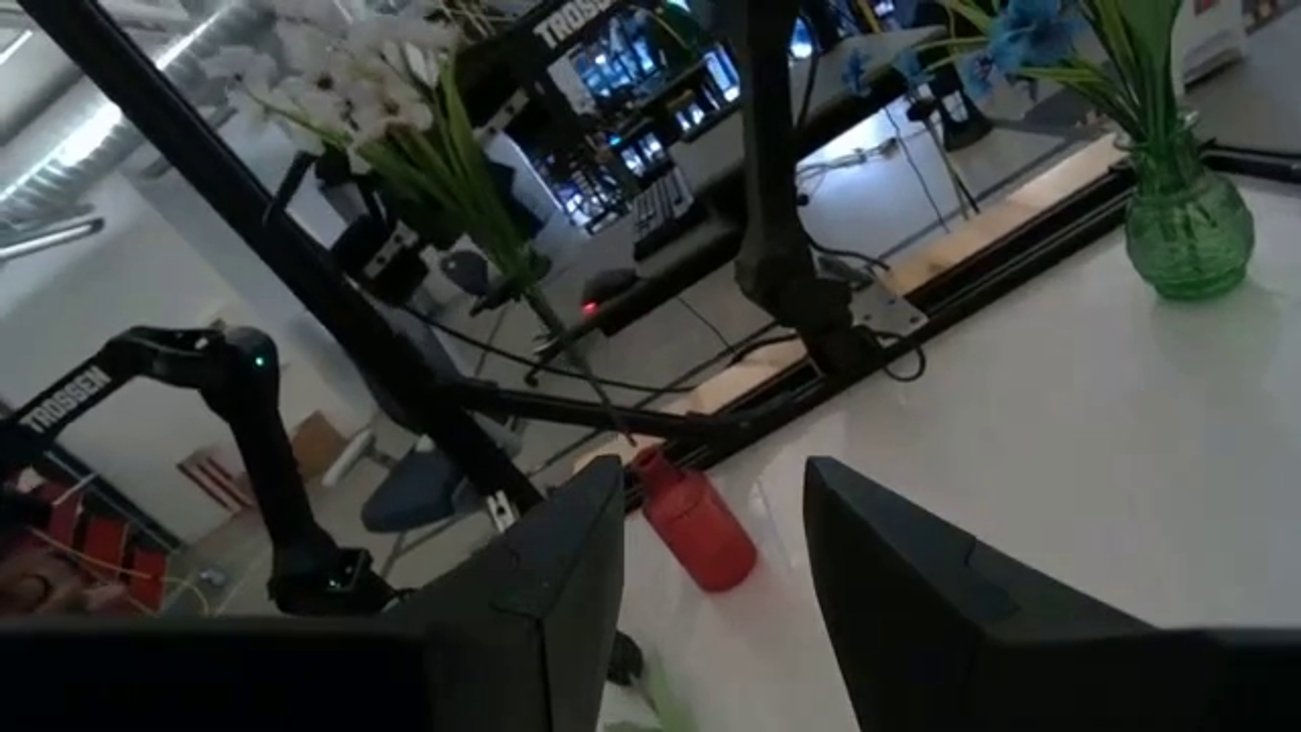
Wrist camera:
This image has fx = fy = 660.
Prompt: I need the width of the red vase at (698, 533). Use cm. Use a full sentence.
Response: Edge to edge, the red vase at (698, 533) spans 5.5 cm.

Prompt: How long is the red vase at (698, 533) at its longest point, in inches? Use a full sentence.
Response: In real life, the red vase at (698, 533) is about 5.1 in long.

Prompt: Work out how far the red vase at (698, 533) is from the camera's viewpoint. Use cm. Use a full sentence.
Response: In camera coordinates, the red vase at (698, 533) has a depth of 50.9 cm.

